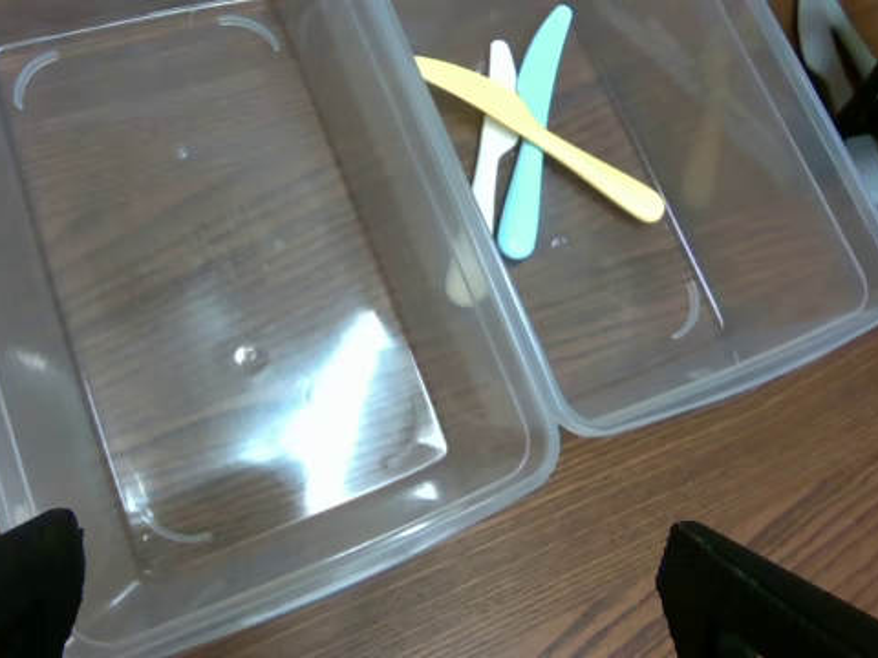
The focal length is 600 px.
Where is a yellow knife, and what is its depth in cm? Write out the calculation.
Pixel: (480, 92)
Edges: (423, 56), (663, 213)
Size in the image = √((663 - 423)² + (213 - 56)²) = 287 px
Physical size ≈ 16.8 cm
Distance from the camera = focal length × physical size / size in the image = 600 × 16.8 / 287 = 35.1 cm
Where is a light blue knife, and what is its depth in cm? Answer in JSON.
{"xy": [542, 61], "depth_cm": 36.4}
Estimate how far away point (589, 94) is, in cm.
37.5
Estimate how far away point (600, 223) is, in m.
0.355
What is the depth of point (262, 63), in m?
0.342
